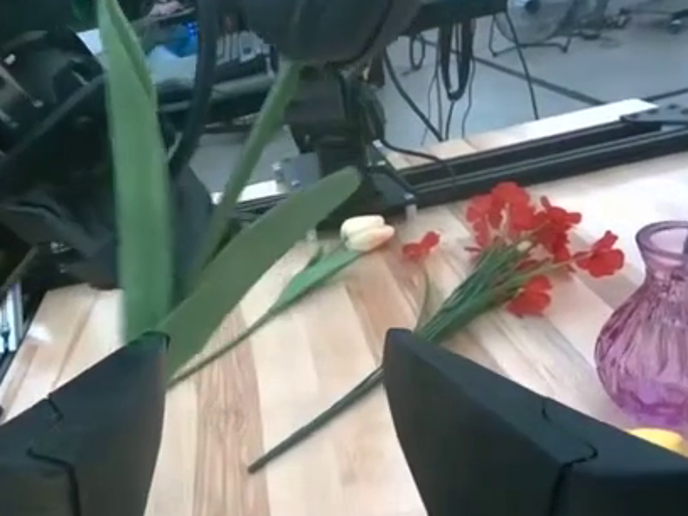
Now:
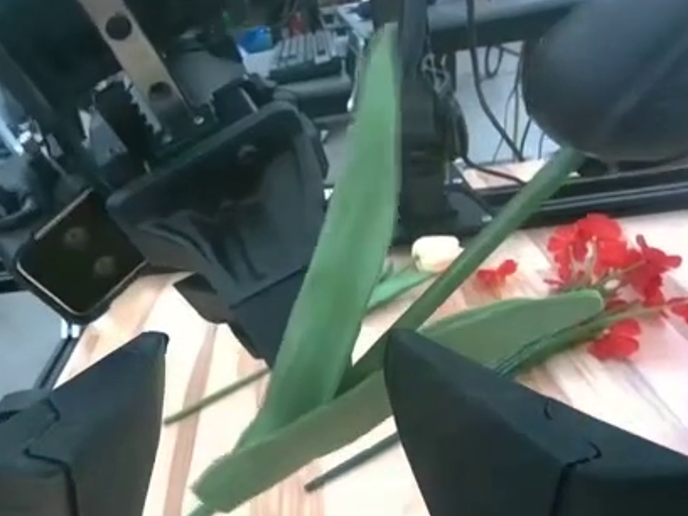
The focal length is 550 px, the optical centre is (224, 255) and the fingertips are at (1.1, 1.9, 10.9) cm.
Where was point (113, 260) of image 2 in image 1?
[3, 253]
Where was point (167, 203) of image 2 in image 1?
[23, 181]
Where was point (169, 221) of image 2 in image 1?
[28, 198]
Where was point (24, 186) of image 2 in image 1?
out of view
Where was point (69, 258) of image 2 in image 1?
out of view
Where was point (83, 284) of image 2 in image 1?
out of view
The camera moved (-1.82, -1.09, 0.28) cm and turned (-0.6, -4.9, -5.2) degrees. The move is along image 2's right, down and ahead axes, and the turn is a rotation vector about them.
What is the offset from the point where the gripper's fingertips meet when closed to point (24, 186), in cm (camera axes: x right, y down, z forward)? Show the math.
Same point in image 1: out of view, so can't triangulate
Estimated depth ≈ 18.3 cm
Right of the camera = (x − centre x) × depth ÷ focal length = (24 − 224) × 18.3 ÷ 550 = -6.7 cm
Down from the camera = (y − centre y) × depth ÷ focal length = (186 − 255) × 18.3 ÷ 550 = -2.3 cm
From the fingertips = (right, down, depth) − fingertips = (-6.7, -2.3, 18.3) − (1.1, 1.9, 10.9) = (-7.8, -4.2, 7.4) cm
Would closing now pinch that exact spot? no
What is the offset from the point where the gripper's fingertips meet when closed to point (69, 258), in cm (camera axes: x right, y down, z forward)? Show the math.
Same point in image 1: out of view, so can't triangulate
Estimated depth ≈ 19.0 cm
Right of the camera = (x − centre x) × depth ÷ focal length = (69 − 224) × 19.0 ÷ 550 = -5.4 cm
Down from the camera = (y − centre y) × depth ÷ focal length = (258 − 255) × 19.0 ÷ 550 = 0.1 cm
From the fingertips = (right, down, depth) − fingertips = (-5.4, 0.1, 19.0) − (1.1, 1.9, 10.9) = (-6.5, -1.8, 8.1) cm
Would closing now pinch that exact spot? no
